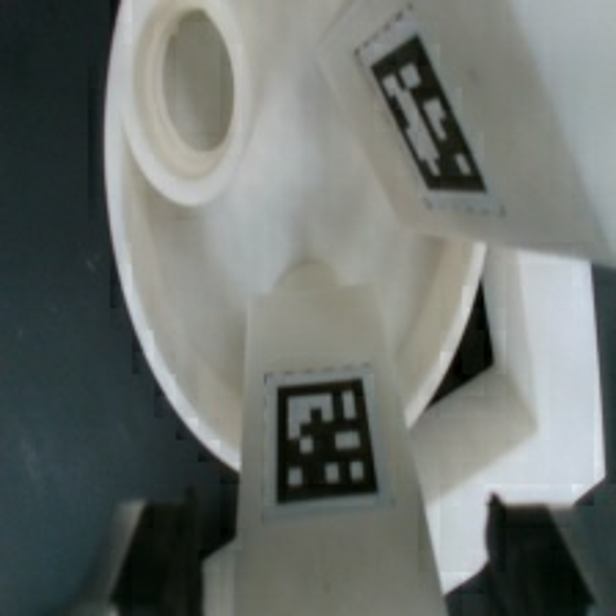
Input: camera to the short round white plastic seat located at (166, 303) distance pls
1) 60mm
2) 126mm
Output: 2
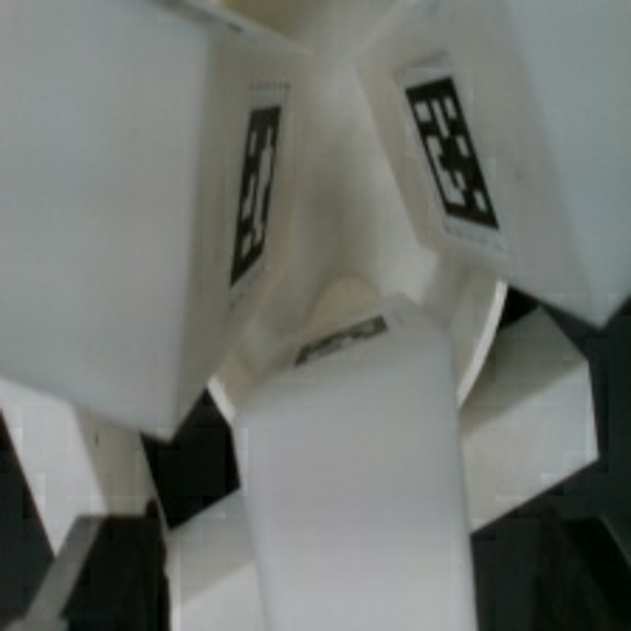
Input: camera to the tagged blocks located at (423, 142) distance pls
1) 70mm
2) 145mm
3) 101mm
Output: 3
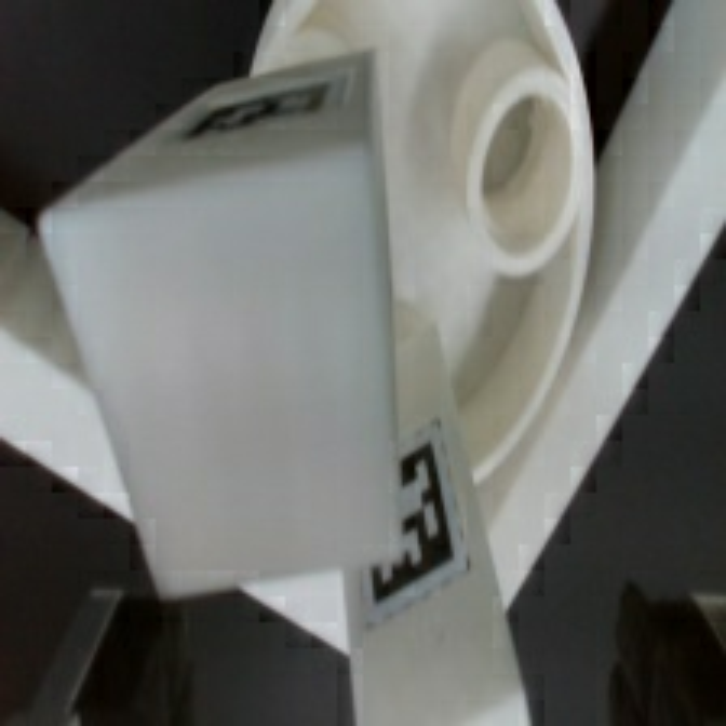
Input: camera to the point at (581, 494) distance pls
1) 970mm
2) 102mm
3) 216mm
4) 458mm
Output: 3
